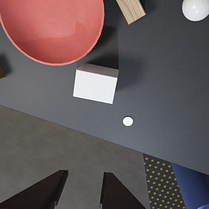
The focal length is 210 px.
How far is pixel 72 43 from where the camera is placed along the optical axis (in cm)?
34.6

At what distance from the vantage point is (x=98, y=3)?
30.4 cm

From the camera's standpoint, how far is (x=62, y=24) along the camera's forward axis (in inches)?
13.51

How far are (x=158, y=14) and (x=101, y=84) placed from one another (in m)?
0.148

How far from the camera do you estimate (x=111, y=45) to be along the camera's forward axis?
1.149 ft

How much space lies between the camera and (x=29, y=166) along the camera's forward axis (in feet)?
2.389

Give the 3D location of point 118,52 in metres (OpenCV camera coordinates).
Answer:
(0.025, -0.088, 0.353)

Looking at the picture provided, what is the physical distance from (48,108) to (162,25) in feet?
0.823

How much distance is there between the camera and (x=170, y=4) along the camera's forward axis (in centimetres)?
31.9

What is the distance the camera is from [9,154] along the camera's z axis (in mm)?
753

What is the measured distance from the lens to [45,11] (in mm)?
339

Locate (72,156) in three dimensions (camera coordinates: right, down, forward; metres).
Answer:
(-0.126, 0.210, 0.848)

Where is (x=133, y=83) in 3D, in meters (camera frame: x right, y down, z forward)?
(0.052, -0.037, 0.368)

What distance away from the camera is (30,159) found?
0.762 m
